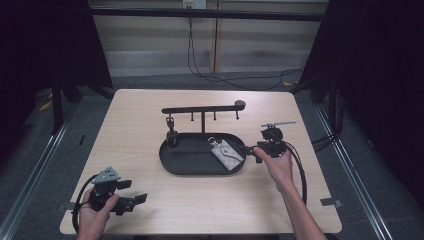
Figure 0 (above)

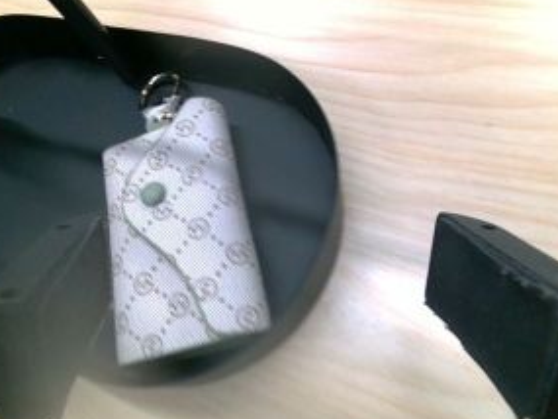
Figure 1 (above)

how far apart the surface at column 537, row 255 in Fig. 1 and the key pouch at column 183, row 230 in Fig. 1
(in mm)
Somewhere around 116 mm.

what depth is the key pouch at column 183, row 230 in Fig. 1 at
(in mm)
It's 163 mm away.

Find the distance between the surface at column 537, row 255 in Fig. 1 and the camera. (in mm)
The camera is 84 mm from the surface at column 537, row 255 in Fig. 1.

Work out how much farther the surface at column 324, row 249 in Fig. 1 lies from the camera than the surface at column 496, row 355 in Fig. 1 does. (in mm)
That's about 69 mm.

